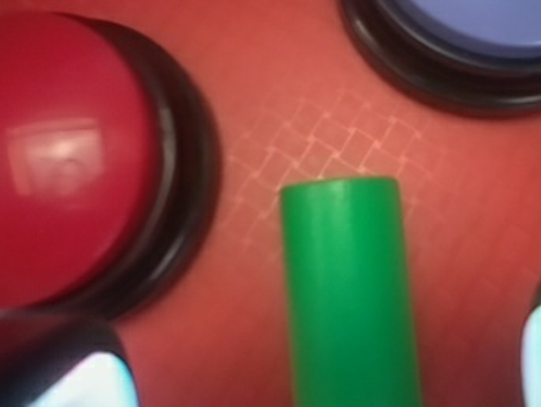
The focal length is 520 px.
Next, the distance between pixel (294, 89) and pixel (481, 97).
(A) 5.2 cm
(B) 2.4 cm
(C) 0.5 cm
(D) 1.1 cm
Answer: (A)
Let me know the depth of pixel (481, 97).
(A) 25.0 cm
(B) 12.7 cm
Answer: (B)
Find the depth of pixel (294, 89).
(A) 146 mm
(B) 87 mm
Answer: (A)
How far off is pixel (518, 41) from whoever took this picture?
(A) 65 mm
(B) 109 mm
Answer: (B)
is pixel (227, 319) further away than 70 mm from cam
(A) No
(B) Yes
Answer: (B)
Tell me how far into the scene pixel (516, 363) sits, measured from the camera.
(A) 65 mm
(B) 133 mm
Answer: (B)
